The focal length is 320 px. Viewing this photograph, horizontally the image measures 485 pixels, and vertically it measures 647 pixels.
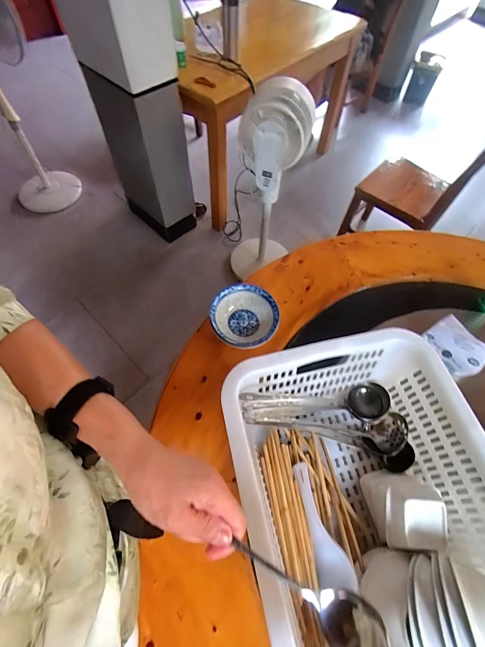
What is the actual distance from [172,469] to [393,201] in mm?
1624

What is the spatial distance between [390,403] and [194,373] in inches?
16.05

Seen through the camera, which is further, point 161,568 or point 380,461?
point 380,461

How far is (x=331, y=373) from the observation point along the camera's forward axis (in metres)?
0.597

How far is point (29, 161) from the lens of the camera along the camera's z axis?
204.2cm

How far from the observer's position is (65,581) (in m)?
0.271

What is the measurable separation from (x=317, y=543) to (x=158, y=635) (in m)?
0.286

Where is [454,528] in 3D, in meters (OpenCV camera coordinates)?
(0.342, 0.327, 0.523)

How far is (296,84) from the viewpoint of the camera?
1.149 m

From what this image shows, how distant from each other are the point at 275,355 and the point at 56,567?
36.3 cm

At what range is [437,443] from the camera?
53.9 cm

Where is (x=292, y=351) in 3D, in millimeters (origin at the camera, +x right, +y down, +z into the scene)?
(84, 45, 535)

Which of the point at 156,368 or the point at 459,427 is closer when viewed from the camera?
the point at 459,427

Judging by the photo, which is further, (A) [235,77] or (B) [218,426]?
(A) [235,77]

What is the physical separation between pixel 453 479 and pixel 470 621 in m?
0.171

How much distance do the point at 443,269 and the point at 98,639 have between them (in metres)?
1.038

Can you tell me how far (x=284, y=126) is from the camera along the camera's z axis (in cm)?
109.0

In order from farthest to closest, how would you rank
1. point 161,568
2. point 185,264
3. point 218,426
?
point 185,264
point 218,426
point 161,568

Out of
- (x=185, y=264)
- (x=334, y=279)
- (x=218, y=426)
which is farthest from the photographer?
(x=185, y=264)

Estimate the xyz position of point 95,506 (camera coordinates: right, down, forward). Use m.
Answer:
(-0.137, 0.170, 0.308)

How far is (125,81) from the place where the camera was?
123.4cm

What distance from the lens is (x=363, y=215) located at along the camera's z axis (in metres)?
1.947

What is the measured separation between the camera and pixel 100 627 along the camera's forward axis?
0.292m
